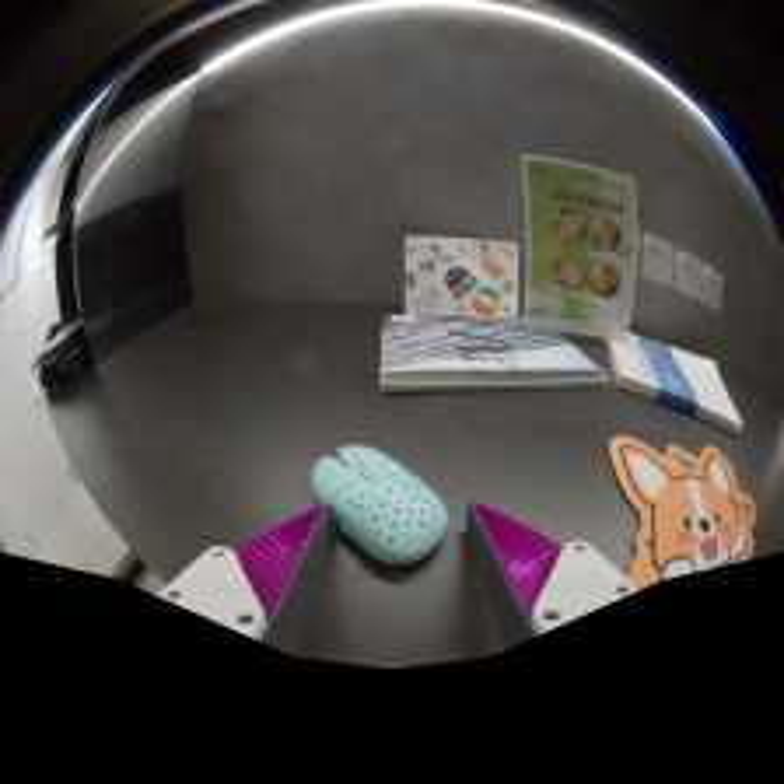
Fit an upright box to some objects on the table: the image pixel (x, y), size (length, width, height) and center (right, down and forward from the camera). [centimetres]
- teal computer mouse: [386, 509]; [9.2, 5.2, 4.1]; [-1.1, 7.3, 18.3] cm

